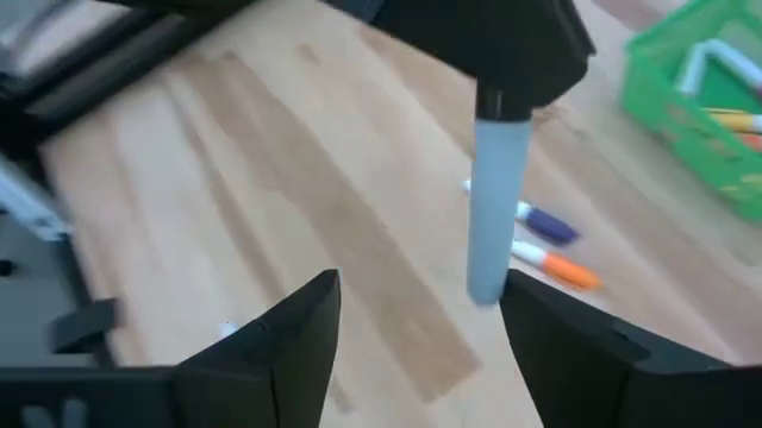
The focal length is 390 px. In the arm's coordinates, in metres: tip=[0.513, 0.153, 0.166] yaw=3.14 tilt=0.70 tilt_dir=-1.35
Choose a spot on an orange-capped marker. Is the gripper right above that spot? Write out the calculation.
Orange-capped marker: pixel (556, 265)
Going straight down, the gripper lands at: (442, 318)
Gap right in the image ≈ 0.079 m
Gap up in the image ≈ 0.034 m
Image right, in the arm's axes = (cos(yaw), sin(yaw)) = (cos(3.14), sin(3.14)) = (-1.000, 0.002)
Image up, in the arm's axes = (-sin(yaw), cos(yaw)) = (-0.002, -1.000)
Move = gap right * image right + gap up * image up = 0.079 * (-1.000, 0.002) + 0.034 * (-0.002, -1.000) = (-0.079, -0.034) m
Goal = tip + move = (0.513, 0.153) + (-0.079, -0.034) = (0.434, 0.119) m
Length of the move = sqrt((-0.079)^2 + (-0.034)^2) = 0.086 m
Lined up (within 0.02 m)? 0.086 >= 0.02, so no
